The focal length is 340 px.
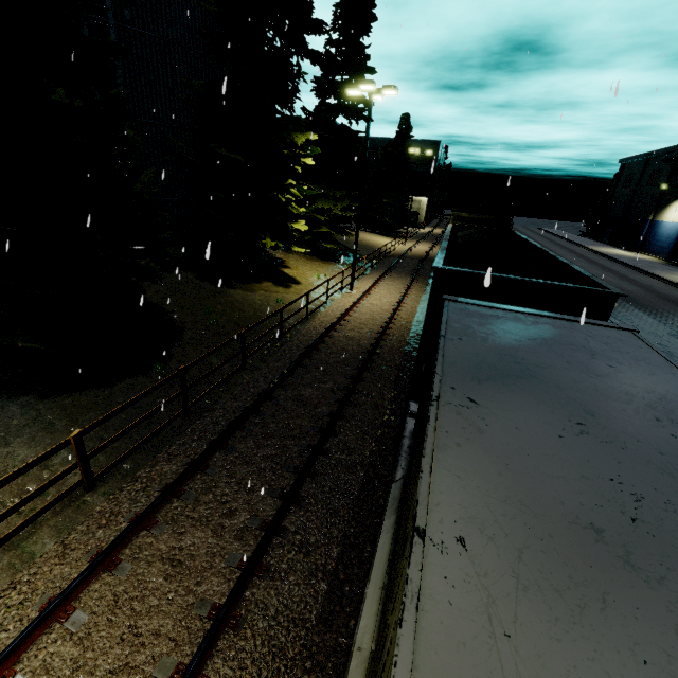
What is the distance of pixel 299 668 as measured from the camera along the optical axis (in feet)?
14.1

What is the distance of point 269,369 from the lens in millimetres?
10984

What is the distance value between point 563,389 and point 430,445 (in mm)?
1584

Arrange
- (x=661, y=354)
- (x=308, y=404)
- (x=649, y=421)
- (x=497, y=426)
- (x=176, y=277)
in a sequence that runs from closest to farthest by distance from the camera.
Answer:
1. (x=497, y=426)
2. (x=649, y=421)
3. (x=661, y=354)
4. (x=308, y=404)
5. (x=176, y=277)

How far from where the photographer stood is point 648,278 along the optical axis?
3497 cm

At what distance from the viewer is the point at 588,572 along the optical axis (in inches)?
56.9

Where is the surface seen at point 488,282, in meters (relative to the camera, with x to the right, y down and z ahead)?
(0.56, -0.21, 1.26)

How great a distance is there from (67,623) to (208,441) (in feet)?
11.8

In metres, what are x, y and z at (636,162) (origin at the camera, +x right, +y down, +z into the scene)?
(56.81, -33.72, 64.81)

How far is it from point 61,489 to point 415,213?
212ft

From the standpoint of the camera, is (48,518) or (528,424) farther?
(48,518)

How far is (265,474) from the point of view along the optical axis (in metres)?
6.98

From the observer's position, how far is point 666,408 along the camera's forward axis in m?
2.75

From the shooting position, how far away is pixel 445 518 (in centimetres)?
163

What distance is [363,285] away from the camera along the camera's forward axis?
2145 centimetres

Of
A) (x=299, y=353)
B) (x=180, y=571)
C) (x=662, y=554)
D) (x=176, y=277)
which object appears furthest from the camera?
(x=176, y=277)

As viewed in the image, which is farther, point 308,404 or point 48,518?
point 308,404

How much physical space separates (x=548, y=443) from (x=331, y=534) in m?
4.88

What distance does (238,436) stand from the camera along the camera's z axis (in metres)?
7.89

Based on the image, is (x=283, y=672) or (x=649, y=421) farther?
(x=283, y=672)

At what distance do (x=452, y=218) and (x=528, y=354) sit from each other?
1673cm

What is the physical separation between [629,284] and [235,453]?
37.9m

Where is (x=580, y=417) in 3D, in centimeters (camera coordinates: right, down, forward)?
(179, 59, 251)
